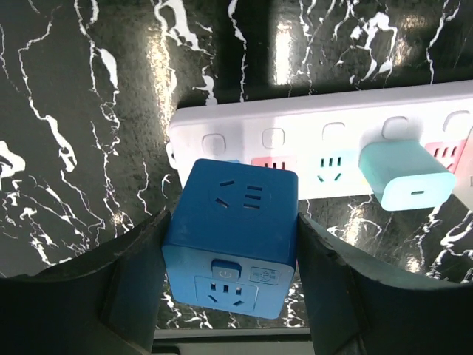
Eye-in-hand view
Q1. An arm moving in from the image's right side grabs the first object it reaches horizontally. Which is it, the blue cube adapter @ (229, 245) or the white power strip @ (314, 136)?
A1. The white power strip

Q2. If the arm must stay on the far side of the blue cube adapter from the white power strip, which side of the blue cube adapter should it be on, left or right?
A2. Left

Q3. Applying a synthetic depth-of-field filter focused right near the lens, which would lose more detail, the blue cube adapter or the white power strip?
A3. The white power strip

